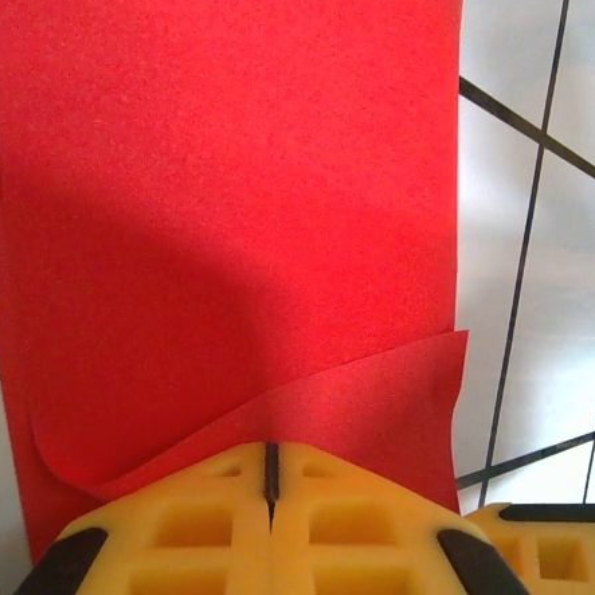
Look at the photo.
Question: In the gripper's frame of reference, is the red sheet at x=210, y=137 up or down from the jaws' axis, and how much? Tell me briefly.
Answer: Move the gripper 5.5 cm up.

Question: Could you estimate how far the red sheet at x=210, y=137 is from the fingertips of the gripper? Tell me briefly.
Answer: My estimate: 5.7 cm.

